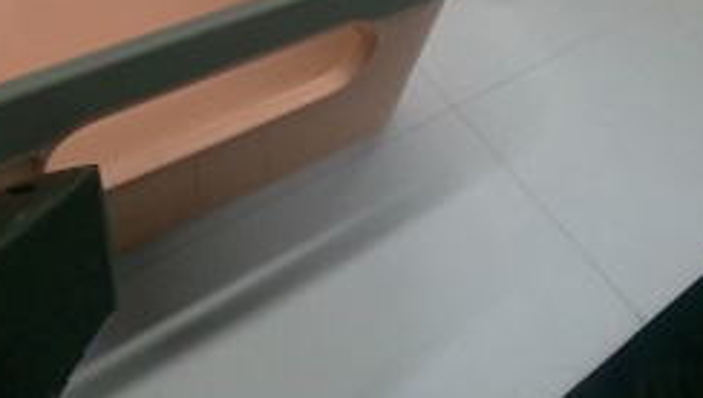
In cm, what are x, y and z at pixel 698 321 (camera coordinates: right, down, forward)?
(13.4, 4.7, 23.0)

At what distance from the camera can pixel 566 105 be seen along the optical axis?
0.848 ft

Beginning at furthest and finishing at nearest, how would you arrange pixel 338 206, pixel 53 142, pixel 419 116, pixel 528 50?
1. pixel 528 50
2. pixel 419 116
3. pixel 338 206
4. pixel 53 142

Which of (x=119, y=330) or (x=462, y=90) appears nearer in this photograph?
(x=119, y=330)

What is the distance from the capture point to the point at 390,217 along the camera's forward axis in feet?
0.713

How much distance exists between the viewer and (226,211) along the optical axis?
0.686 ft

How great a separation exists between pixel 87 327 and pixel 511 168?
0.599 ft

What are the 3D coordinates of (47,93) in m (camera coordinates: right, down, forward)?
(-0.055, -0.019, 0.118)

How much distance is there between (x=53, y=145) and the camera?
12.8 cm

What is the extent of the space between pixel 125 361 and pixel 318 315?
5.7 centimetres

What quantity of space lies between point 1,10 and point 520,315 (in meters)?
0.215

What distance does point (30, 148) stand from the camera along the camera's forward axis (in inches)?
4.87

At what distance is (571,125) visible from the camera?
25.3cm

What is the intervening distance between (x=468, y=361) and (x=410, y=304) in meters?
0.026

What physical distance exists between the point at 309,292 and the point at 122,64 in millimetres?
98

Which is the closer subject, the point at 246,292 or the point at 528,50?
the point at 246,292

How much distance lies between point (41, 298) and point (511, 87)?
21.9 cm

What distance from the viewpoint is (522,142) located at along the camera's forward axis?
0.244m

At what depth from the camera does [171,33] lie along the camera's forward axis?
0.128 m

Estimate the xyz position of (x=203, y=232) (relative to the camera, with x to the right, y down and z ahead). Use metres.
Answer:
(-0.047, 0.011, 0.204)

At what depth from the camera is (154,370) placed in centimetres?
17.8

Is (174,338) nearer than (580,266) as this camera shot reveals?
Yes

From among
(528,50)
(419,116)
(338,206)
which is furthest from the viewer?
(528,50)
